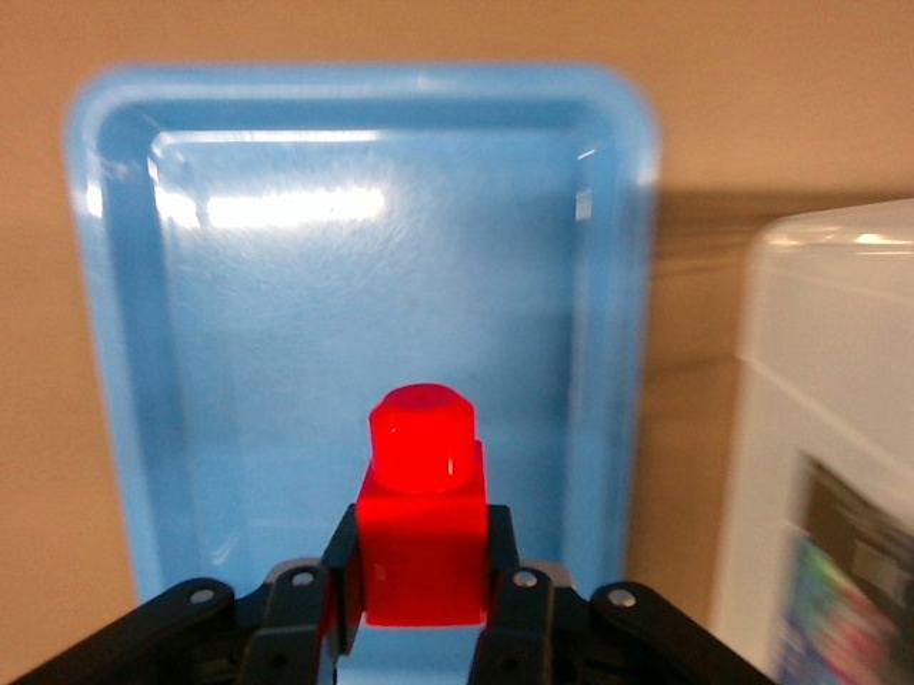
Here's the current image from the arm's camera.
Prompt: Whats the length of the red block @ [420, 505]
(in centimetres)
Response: 5.9 cm.

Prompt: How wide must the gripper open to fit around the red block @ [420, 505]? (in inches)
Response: 1.2 in.

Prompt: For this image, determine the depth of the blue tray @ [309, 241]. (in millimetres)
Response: 283 mm.

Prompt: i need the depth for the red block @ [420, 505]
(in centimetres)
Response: 12.8 cm.

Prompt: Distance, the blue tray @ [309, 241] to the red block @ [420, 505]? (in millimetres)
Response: 192 mm.

